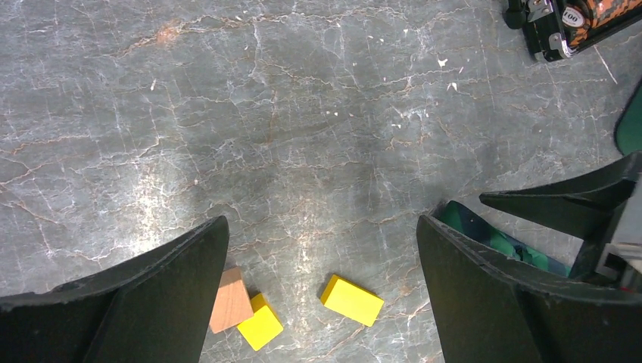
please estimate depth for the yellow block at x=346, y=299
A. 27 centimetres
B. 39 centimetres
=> A
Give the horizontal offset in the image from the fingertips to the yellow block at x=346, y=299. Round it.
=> 2 centimetres to the right
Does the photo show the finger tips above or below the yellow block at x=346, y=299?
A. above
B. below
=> A
